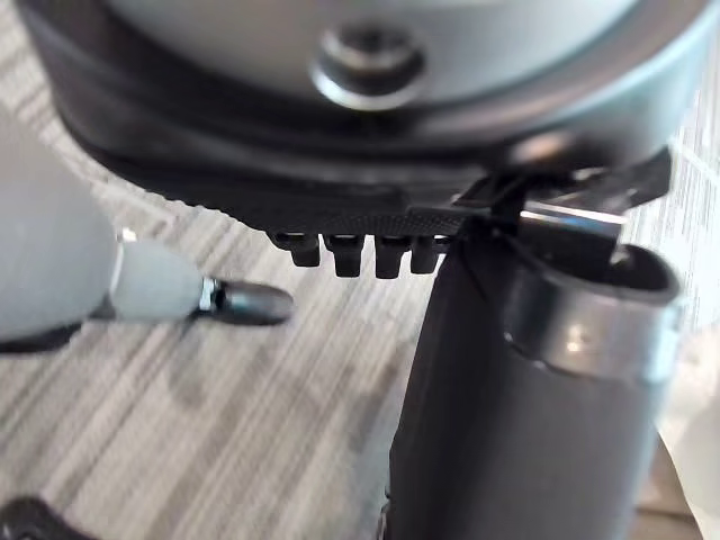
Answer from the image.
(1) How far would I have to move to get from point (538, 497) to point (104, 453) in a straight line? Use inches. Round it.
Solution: That's roughly 25 inches.
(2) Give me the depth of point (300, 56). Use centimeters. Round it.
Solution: About 5 centimeters.
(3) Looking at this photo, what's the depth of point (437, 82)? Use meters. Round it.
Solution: The camera is 0.05 meters from point (437, 82).
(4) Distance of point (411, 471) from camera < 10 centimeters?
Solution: yep
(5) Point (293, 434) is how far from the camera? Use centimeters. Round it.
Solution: 55 centimeters, roughly.
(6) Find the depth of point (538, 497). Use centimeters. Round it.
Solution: 5 centimeters.
